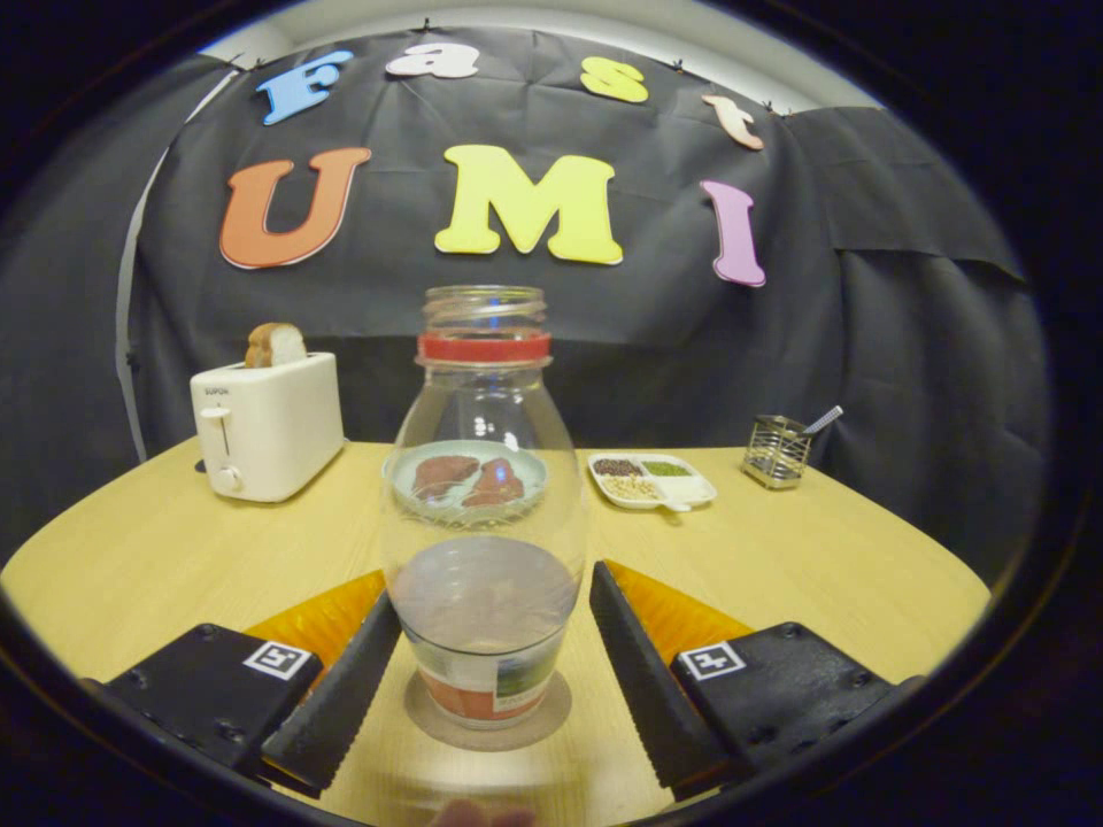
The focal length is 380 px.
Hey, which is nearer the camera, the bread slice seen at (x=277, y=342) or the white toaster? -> white toaster
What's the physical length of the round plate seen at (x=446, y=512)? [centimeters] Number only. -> 4.0
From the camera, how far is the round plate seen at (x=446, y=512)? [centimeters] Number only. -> 8.9
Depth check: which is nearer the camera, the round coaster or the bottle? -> bottle
